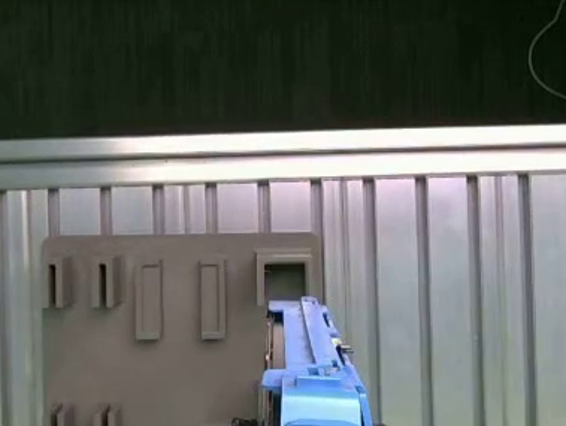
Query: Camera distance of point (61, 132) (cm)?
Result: 125.3 centimeters.
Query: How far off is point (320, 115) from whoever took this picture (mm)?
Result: 1275 millimeters.
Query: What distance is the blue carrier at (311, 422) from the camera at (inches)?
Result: 4.7 inches.
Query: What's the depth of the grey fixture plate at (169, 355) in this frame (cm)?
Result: 43.8 centimeters.
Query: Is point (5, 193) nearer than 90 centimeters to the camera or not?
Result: Yes.
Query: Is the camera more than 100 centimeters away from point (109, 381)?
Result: No.
